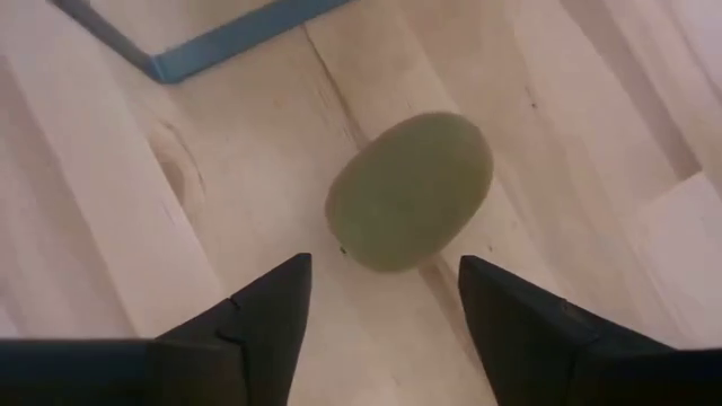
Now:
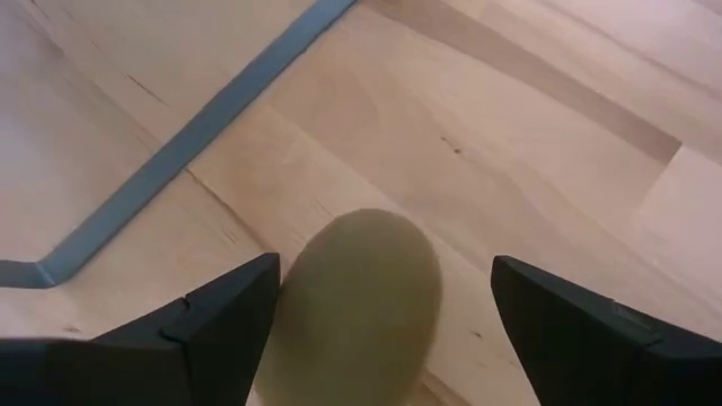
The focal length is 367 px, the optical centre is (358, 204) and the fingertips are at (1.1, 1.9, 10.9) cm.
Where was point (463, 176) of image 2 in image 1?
[529, 127]
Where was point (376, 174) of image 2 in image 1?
[462, 96]
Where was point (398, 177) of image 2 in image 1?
[479, 107]
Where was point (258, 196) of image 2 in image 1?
[358, 77]
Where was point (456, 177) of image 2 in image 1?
[524, 126]
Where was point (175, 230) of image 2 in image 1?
[278, 76]
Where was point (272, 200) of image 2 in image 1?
[369, 83]
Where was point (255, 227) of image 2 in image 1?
[347, 97]
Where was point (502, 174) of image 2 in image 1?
[560, 138]
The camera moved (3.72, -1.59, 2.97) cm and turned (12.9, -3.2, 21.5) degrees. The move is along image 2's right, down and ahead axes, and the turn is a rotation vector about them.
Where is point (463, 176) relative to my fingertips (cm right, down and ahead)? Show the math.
Match in image 1: (529, 127)
Lens distortion: small
Corrected for the turn = (529, 127) rotated by (-12.9, 3.2, -21.5) degrees = (522, 148)
Shift in x = 522 - 463 = 59 px
Pixels from centre = 522 - 358 = 164 px
Depth = (focal length · move right - pixels from centre · move ahead) / shift = (367 · 3.72 - 164 · 2.97) / 59 = (1365.24 - 487.08) / 59 = 878.16 / 59 = 14.9 cm
Right of the camera = (x - centre x) · depth / focal length = (463 - 358) · 14.9 / 367 = 4.3 cm
Down from the camera = (y - centre y) · depth / focal length = (176 - 204) · 14.9 / 367 = -1.1 cm
Offset = (right, down, depth) - fingertips = (4.3, -1.1, 14.9) - (1.1, 1.9, 10.9) = (3.2, -3.0, 4.0) cm
Between the fingers? no
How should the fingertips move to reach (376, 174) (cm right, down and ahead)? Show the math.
Match in image 1: (462, 96)
Lens distortion: small
Corrected for the turn = (462, 96) rotated by (-12.9, 3.2, -21.5) degrees = (448, 146)
Shift in x = 448 - 376 = 72 px
Pixels from centre = 448 - 358 = 90 px
Depth = (focal length · move right - pixels from centre · move ahead) / shift = (367 · 3.72 - 90 · 2.97) / 72 = (1365.24 - 267.3) / 72 = 1097.94 / 72 = 15.2 cm
Right of the camera = (x - centre x) · depth / focal length = (376 - 358) · 15.2 / 367 = 0.7 cm
Down from the camera = (y - centre y) · depth / focal length = (174 - 204) · 15.2 / 367 = -1.2 cm
Offset = (right, down, depth) - fingertips = (0.7, -1.2, 15.2) - (1.1, 1.9, 10.9) = (-0.4, -3.1, 4.3) cm
Between the fingers? no
